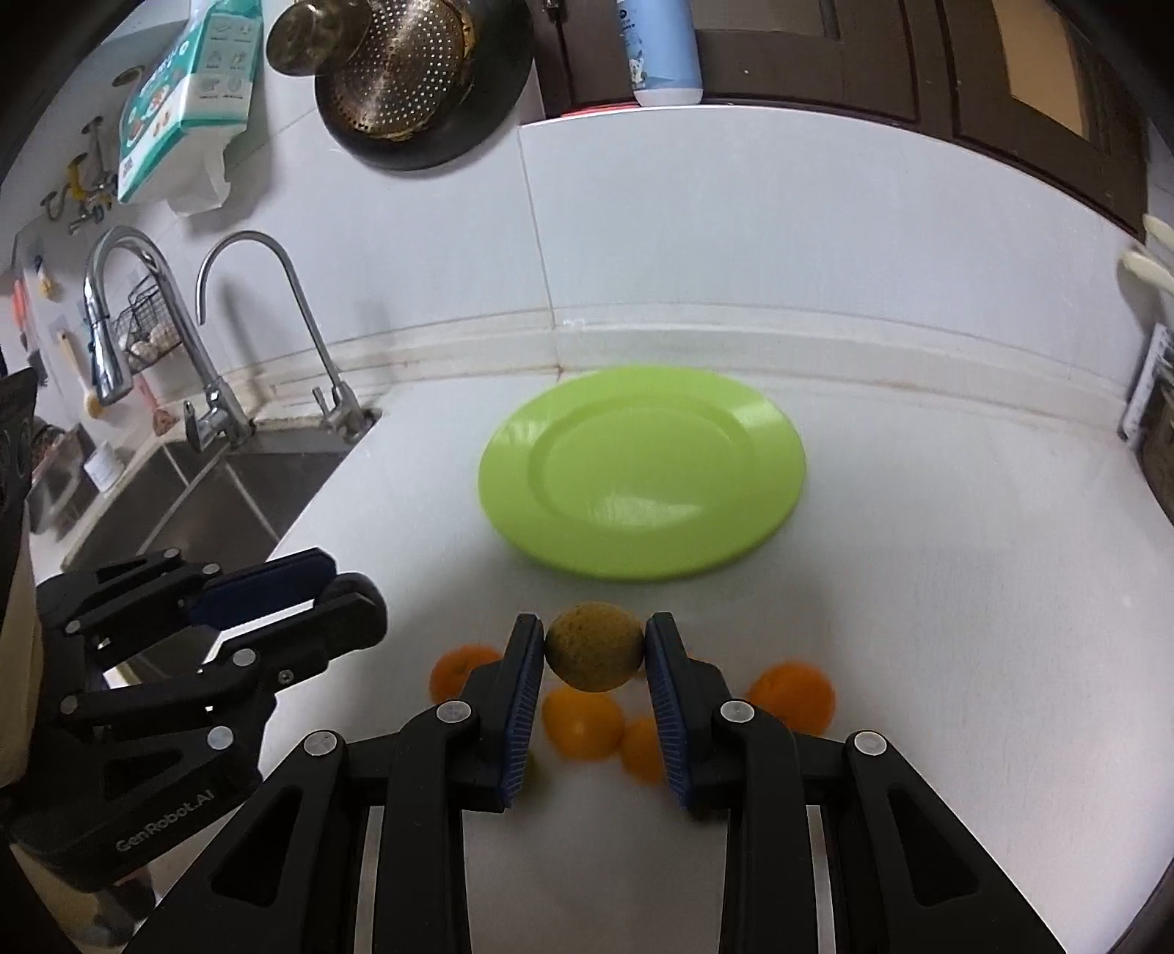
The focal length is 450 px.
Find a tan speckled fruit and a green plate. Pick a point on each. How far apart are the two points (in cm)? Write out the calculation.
Tan speckled fruit: pixel (596, 641), depth ~ 11.3 cm
Green plate: pixel (625, 472), depth ~ 30.7 cm
Gap in the image plane ~ 6.0 cm
Depth gap = 30.7 - 11.3 = 19.4 cm
Distance = sqrt(gap in the image plane**2 + depth gap**2) = sqrt(6.0**2 + 19.4**2) = 20.3 cm
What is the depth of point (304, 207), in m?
0.352
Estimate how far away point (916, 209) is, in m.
0.246
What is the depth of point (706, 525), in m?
0.254
